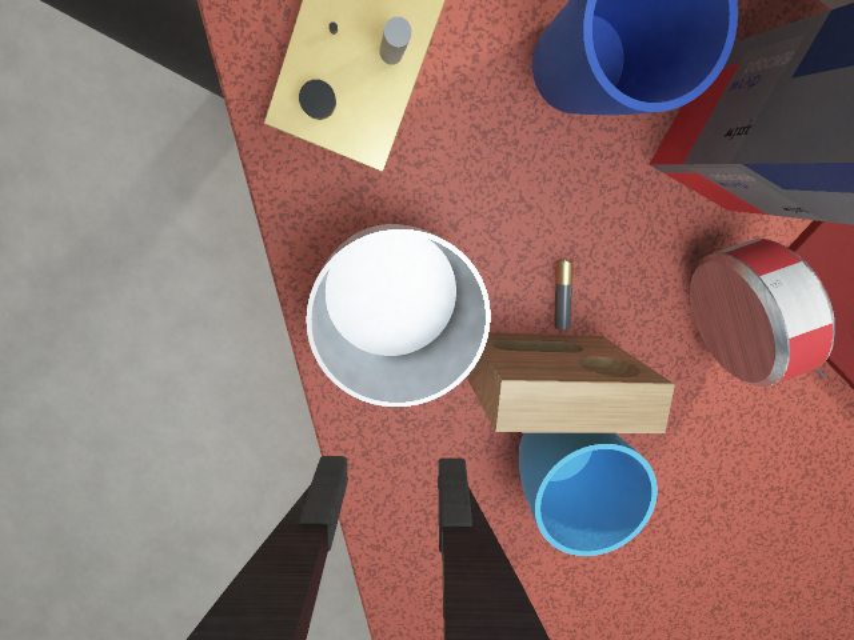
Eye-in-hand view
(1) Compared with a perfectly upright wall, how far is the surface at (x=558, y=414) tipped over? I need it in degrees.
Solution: 90
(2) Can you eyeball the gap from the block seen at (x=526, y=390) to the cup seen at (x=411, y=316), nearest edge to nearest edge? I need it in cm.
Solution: 1
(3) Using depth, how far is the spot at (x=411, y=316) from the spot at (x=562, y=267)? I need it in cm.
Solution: 10
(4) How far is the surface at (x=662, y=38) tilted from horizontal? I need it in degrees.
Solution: 85
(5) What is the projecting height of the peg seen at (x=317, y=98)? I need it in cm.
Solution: 1
